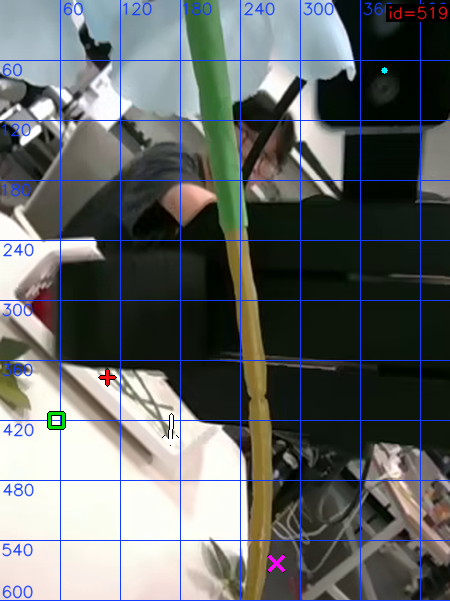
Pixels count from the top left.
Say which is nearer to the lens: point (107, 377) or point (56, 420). point (56, 420)
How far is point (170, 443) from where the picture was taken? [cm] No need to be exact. 86
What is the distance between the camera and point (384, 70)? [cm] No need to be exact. 16
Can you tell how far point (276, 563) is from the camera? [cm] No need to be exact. 280
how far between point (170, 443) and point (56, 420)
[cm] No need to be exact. 23
